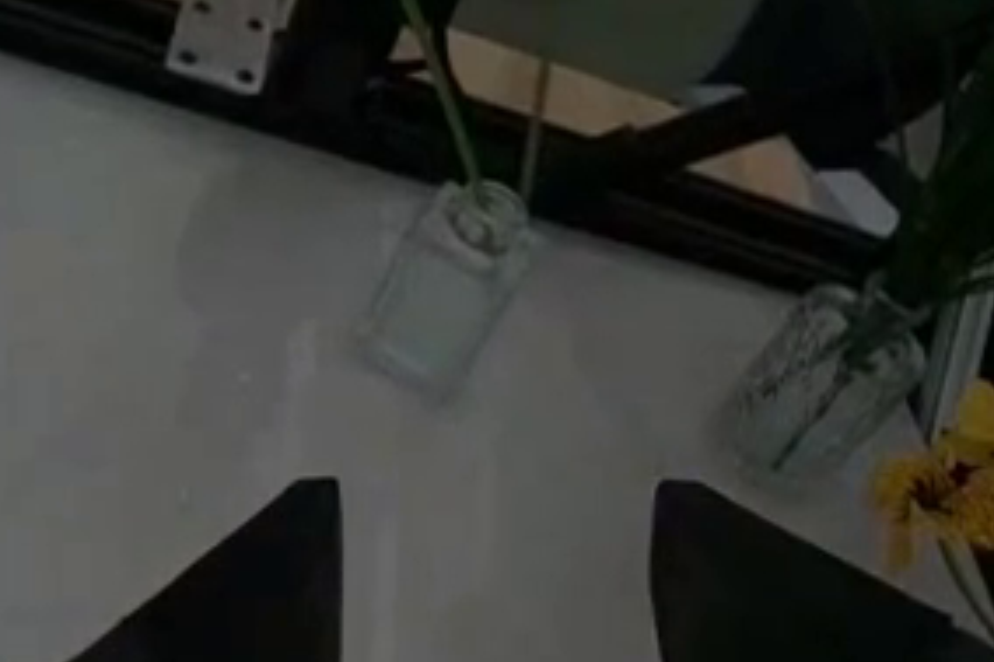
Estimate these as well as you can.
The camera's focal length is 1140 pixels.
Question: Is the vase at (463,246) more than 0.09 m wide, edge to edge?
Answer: Nope

